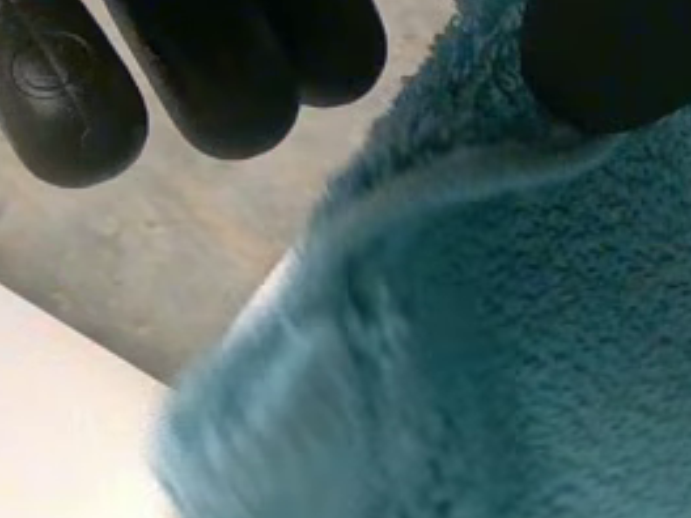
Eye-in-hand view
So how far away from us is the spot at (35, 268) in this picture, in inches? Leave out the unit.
22

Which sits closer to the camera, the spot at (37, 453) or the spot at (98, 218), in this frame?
spot at (37, 453)

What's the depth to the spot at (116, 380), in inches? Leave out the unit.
21

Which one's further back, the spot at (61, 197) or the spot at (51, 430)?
spot at (61, 197)

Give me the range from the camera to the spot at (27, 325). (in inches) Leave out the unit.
20

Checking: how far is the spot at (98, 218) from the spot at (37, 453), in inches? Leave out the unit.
6

